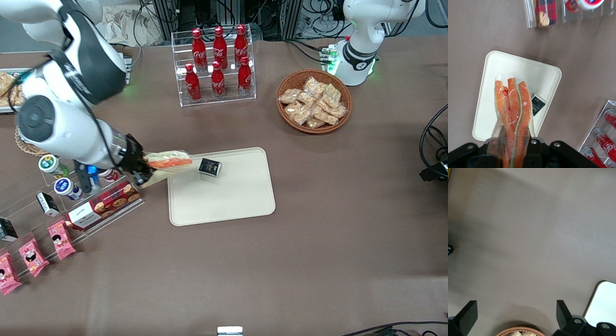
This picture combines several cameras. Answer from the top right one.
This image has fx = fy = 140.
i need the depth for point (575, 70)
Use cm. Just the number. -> 49.4
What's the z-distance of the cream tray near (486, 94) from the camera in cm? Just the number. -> 48.6
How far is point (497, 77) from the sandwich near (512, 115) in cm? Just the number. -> 33.1
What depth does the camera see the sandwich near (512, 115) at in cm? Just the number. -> 15.0
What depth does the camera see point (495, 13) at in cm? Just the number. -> 39.1
